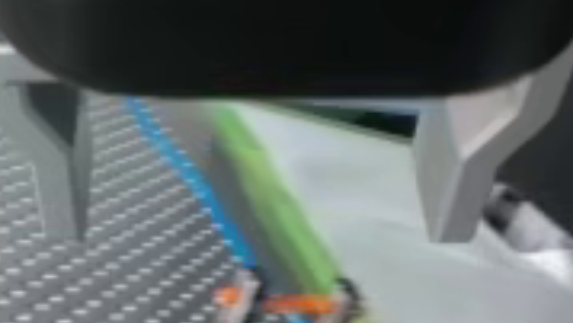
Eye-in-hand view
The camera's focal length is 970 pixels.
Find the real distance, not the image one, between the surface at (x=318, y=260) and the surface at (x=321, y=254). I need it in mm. approximately 15 millimeters
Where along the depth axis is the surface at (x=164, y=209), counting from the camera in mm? approximately 626 millimeters
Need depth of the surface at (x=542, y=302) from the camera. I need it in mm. approximately 783 millimeters
